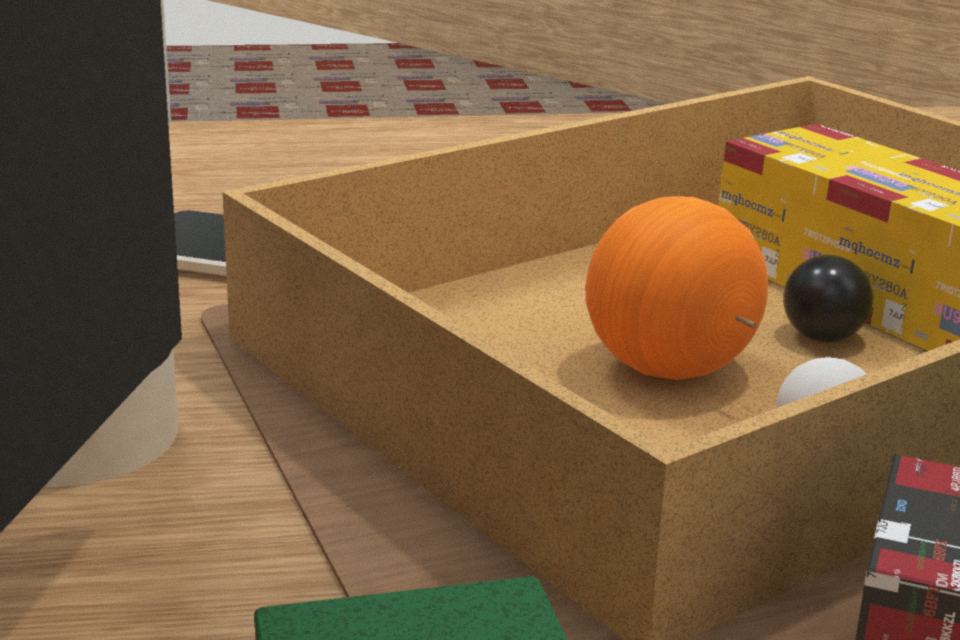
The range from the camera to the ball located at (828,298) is 27.1 inches.
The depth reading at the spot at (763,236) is 30.6 inches.
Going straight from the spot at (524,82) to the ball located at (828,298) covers 159.7 inches.
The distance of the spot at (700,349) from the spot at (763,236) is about 6.4 inches.
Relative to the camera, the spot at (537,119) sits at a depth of 41.9 inches.
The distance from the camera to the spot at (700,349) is 25.0 inches.
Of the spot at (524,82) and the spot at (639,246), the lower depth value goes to the spot at (639,246).
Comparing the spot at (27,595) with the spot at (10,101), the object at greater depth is the spot at (27,595).
